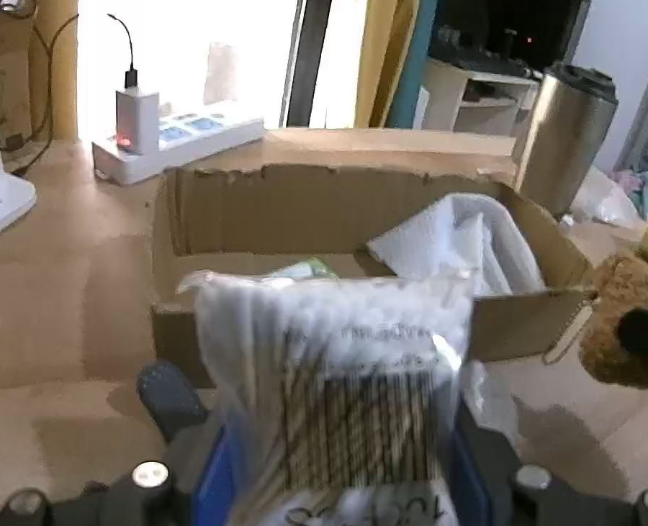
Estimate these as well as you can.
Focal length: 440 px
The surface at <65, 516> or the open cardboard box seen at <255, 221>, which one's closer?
surface at <65, 516>

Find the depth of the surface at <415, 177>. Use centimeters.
30.7

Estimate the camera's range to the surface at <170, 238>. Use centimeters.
27.2

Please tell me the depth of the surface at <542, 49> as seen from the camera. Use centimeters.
153.8

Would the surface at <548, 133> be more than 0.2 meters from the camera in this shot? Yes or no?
yes

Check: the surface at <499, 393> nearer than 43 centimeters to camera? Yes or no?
yes

